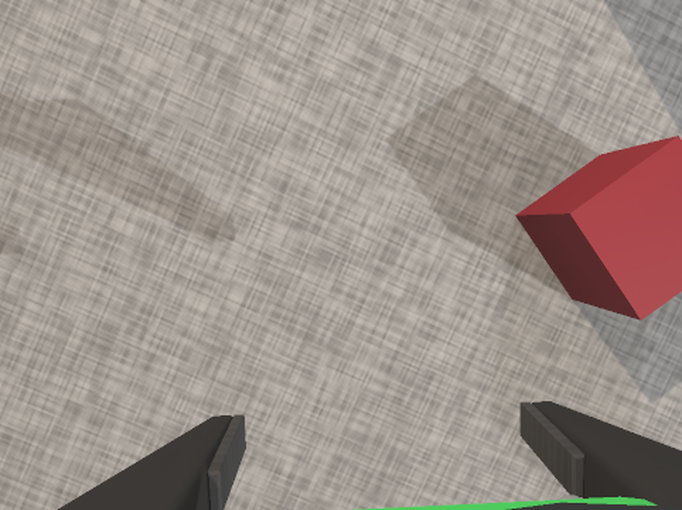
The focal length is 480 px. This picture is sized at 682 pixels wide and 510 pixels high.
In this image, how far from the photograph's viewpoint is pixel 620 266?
0.443 ft

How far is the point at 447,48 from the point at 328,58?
0.041 m

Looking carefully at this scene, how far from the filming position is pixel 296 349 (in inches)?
6.70

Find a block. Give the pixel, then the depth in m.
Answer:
[624, 228], 0.134 m

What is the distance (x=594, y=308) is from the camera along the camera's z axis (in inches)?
6.86

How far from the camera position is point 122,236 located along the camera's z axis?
0.165 m

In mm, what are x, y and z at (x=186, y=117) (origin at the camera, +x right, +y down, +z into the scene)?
(-53, -47, 163)

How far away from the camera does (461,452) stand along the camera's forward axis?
6.92 inches

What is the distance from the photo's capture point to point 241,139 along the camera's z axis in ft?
0.539

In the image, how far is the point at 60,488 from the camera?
170 mm

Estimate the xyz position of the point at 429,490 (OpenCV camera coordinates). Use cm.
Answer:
(3.3, 8.7, 17.6)

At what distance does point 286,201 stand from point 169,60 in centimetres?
6.2

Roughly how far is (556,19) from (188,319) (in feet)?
0.546

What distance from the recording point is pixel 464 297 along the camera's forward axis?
0.564 feet

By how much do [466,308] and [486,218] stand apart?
0.033 m
